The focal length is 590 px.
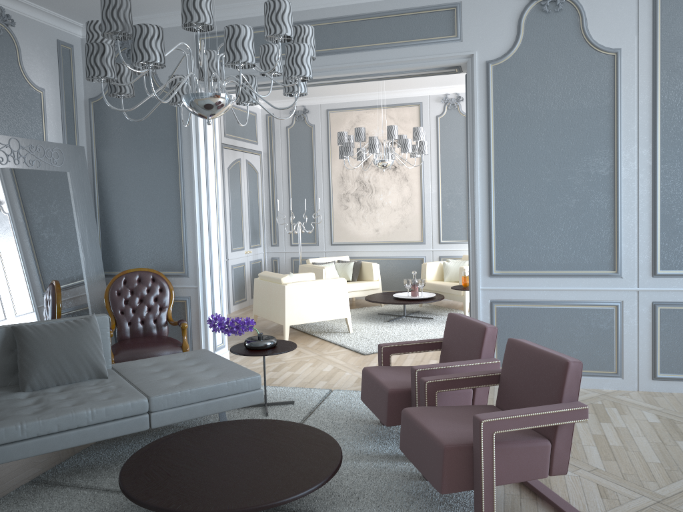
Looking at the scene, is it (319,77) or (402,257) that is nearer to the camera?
(319,77)

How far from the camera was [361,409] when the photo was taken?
3.60 metres

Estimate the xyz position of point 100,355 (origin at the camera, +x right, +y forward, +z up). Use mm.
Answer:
(-1294, 3173, -590)

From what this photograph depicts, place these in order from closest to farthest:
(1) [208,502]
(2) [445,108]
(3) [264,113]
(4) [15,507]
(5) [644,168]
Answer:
(1) [208,502], (4) [15,507], (5) [644,168], (2) [445,108], (3) [264,113]

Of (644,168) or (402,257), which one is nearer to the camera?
(644,168)

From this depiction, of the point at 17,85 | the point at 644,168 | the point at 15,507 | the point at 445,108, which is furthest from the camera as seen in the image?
the point at 445,108

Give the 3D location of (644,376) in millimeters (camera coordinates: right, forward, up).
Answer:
(1948, 3800, -840)

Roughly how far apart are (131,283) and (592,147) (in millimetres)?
3373

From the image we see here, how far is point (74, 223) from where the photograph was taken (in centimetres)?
448

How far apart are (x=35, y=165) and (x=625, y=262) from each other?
13.3 feet

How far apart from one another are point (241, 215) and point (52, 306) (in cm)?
361

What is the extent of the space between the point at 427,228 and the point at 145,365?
495 cm

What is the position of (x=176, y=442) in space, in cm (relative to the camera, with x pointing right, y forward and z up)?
(-72, 258, -86)

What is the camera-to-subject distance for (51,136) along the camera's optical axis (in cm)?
441

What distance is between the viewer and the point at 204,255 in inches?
181

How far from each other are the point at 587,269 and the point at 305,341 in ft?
8.90

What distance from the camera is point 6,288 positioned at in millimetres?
3809

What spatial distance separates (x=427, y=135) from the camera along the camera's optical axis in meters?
7.66

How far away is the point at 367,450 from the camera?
299 cm

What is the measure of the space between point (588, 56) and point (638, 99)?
41cm

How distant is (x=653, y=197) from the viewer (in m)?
3.71

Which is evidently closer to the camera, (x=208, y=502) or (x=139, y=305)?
(x=208, y=502)

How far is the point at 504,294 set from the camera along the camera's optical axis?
4.00m
